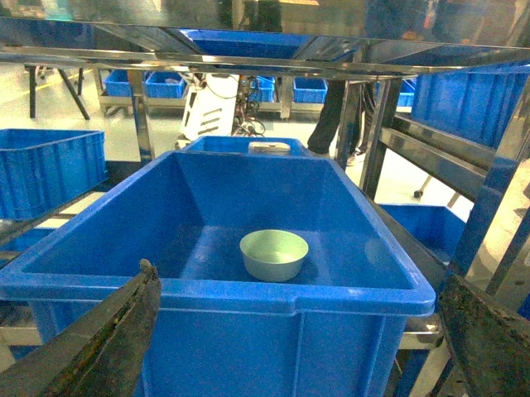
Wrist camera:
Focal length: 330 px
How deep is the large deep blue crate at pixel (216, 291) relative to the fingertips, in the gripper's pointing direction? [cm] Estimated 11 cm.
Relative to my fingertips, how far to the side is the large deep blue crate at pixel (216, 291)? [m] My estimate is 0.05 m left.
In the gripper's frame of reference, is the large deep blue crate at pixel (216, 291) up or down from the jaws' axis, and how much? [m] You'd move 0.11 m down.
